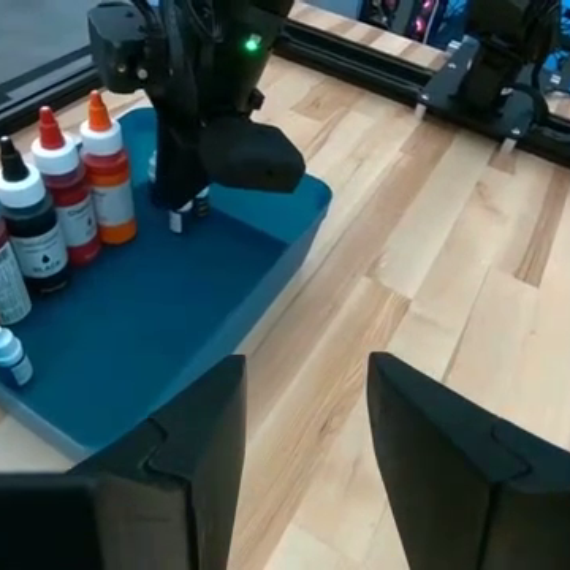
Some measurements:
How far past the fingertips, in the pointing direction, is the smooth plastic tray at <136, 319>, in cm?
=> 24.1 cm
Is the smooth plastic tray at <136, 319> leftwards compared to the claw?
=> yes
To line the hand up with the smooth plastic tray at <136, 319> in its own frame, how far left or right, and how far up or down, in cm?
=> 10.2 cm to the left / 9.0 cm down
